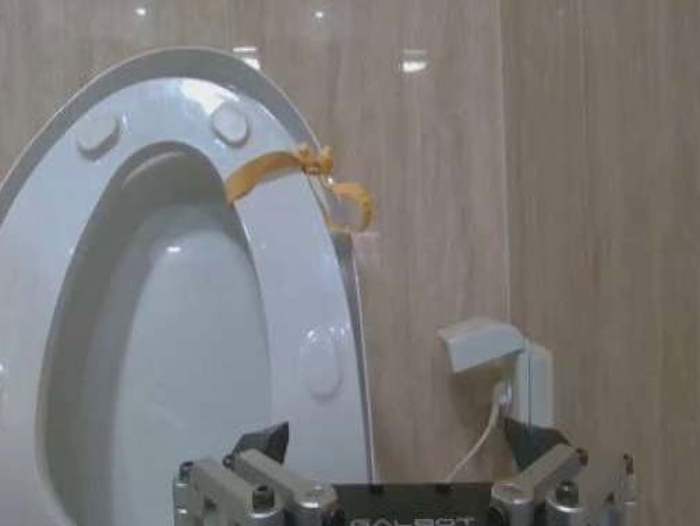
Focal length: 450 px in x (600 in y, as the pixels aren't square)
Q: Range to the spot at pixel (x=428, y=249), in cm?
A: Roughly 73.2 centimeters
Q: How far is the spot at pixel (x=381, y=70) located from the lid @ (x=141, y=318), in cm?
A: Roughly 46.3 centimeters
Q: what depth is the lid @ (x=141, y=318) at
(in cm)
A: Roughly 48.8 centimeters
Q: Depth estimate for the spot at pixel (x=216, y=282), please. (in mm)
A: Roughly 498 millimeters
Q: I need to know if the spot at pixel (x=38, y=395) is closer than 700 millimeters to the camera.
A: Yes
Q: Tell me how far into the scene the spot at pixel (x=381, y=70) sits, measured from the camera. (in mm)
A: Roughly 740 millimeters
